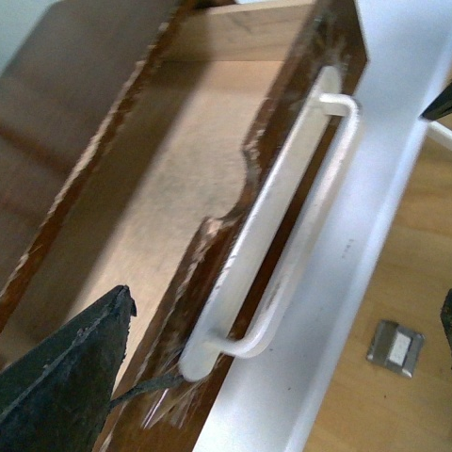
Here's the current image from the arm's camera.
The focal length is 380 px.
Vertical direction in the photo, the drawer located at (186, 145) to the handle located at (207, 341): down.
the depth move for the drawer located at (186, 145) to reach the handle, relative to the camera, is closer
